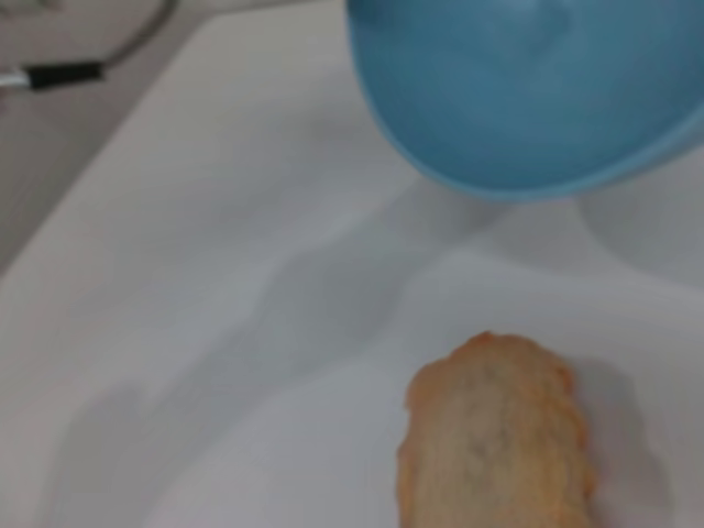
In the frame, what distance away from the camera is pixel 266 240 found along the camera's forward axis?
42.7cm

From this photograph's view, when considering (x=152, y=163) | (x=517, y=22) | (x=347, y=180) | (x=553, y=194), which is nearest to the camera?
(x=553, y=194)

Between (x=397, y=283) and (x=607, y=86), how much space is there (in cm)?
14.3

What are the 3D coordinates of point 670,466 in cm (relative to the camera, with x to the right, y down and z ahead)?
(10.1, 6.6, 21.9)

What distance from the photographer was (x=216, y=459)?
1.115 feet

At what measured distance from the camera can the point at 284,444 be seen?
0.319 meters

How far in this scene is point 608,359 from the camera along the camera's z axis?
0.252 metres

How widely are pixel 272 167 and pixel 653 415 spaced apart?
0.318 meters

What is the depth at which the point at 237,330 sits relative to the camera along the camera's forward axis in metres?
0.391

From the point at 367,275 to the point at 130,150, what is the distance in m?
0.390

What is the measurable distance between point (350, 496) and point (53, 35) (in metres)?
0.729

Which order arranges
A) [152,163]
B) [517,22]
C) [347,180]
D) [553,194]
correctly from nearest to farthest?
[553,194] → [517,22] → [347,180] → [152,163]

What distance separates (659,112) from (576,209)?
0.296 ft

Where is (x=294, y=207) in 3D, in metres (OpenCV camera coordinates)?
(-0.042, -0.038, 0.432)

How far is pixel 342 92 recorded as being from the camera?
0.480 meters

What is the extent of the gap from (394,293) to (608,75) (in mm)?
147

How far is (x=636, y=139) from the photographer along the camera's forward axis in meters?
0.215

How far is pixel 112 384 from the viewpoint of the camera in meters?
0.431

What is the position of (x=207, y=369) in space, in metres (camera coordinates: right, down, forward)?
(-0.088, 0.060, 0.386)

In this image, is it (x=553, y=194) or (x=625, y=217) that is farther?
(x=625, y=217)

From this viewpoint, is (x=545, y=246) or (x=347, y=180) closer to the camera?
(x=545, y=246)

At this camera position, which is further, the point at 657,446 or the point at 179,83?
the point at 179,83

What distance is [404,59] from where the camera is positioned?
0.858 feet
